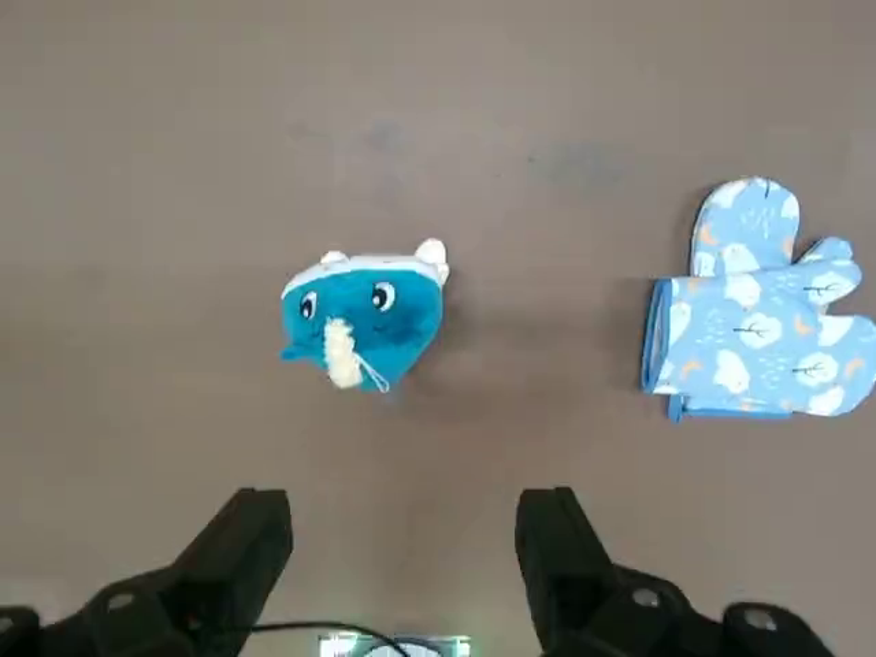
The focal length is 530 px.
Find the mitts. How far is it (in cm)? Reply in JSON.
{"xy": [760, 322], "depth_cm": 55.8}
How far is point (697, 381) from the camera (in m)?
0.581
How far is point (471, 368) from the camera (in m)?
0.609
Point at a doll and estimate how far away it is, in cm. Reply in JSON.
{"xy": [363, 316], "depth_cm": 40.9}
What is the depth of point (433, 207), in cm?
56.9
